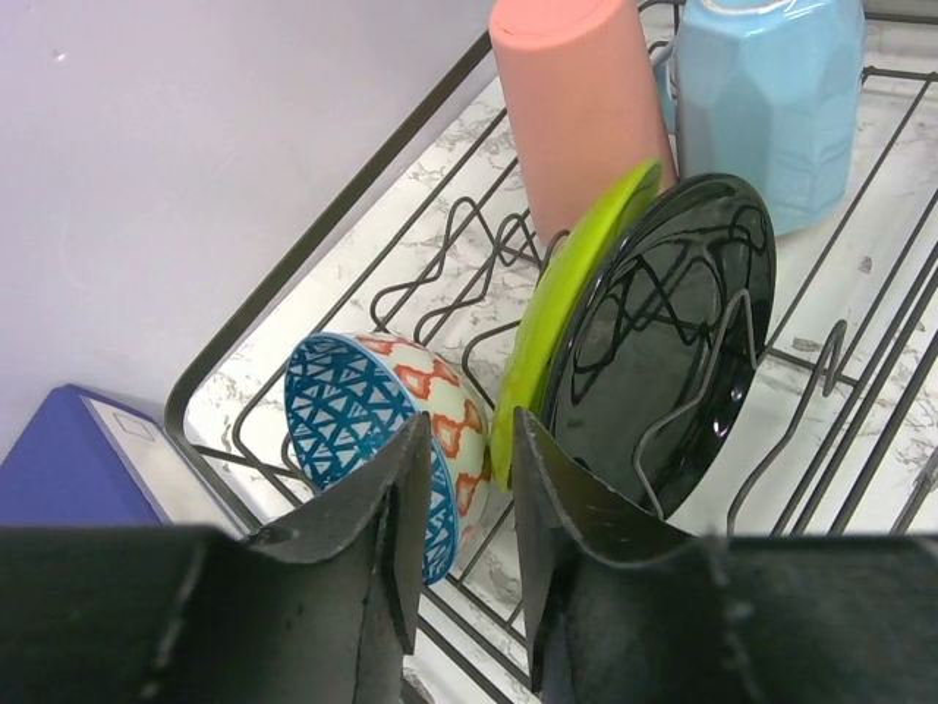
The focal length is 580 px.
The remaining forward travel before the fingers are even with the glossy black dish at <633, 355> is 46 mm.
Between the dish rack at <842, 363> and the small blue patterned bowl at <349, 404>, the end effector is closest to the small blue patterned bowl.
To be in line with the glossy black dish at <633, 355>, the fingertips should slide 56 mm right.
